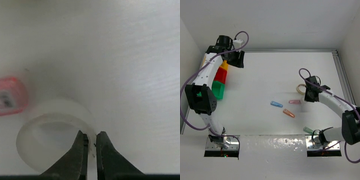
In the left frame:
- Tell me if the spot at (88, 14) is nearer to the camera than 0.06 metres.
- no
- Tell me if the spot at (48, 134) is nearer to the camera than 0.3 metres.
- yes
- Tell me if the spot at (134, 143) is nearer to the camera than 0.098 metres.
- no
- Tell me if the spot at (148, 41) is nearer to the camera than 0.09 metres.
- no
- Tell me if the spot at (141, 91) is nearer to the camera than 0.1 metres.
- no
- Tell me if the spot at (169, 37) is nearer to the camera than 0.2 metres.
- yes
